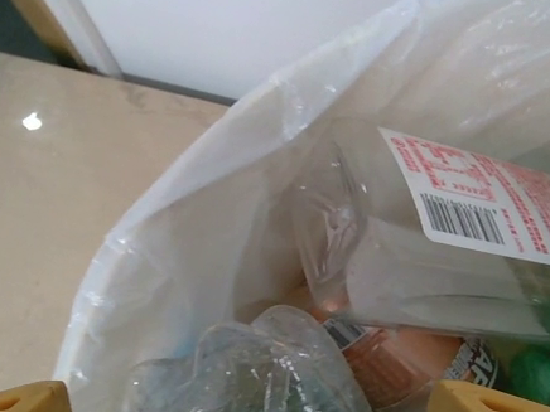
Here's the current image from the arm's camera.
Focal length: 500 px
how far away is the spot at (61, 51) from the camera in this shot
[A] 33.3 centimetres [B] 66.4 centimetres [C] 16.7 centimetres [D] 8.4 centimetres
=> B
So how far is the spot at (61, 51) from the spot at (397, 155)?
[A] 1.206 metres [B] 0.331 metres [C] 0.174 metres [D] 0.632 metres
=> D
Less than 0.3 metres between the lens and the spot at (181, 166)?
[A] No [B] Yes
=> B
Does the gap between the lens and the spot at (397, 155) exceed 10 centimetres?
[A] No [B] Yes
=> B
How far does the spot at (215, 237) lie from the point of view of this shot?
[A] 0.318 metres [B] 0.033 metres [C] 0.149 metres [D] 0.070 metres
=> C
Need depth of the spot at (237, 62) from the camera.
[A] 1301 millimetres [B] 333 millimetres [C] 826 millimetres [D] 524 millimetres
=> D
